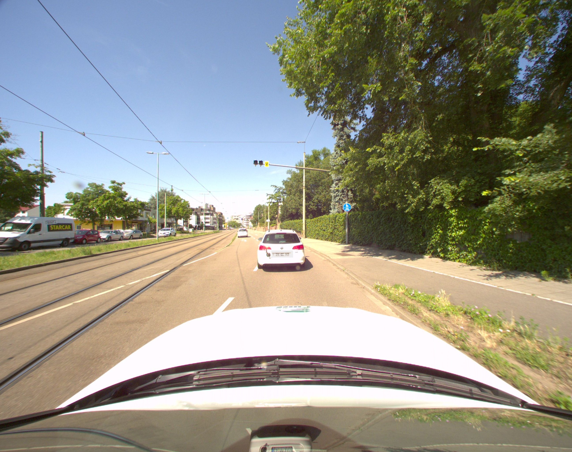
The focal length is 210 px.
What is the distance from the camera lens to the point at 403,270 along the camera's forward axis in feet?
21.7

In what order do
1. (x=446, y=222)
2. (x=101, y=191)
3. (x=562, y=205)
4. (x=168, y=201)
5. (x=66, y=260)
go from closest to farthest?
(x=562, y=205) → (x=446, y=222) → (x=66, y=260) → (x=101, y=191) → (x=168, y=201)

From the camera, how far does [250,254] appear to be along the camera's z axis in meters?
12.0

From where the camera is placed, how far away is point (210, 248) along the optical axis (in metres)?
15.2

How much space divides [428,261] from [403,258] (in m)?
0.93

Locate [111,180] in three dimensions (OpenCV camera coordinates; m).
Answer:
(-28.73, -6.97, 34.49)

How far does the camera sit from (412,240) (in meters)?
10.5

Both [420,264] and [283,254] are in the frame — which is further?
[420,264]

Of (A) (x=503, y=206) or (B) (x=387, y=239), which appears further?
(B) (x=387, y=239)

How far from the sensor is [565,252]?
221 inches

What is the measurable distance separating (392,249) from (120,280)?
11.6 meters

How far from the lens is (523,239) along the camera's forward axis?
250 inches

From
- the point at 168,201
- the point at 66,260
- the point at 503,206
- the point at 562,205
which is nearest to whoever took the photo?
the point at 562,205

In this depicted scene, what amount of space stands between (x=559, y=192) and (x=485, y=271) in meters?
2.46

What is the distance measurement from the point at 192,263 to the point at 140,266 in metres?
1.90

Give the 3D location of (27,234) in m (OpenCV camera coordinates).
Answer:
(-19.74, 0.73, 16.06)

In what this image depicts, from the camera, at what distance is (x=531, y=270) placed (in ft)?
19.9

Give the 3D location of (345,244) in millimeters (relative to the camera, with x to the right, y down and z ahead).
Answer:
(3870, 1368, 14867)

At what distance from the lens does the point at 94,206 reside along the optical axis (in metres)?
31.5

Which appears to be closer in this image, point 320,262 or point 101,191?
point 320,262

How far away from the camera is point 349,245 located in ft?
49.5

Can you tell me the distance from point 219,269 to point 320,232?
15.4m

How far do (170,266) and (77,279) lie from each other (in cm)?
280
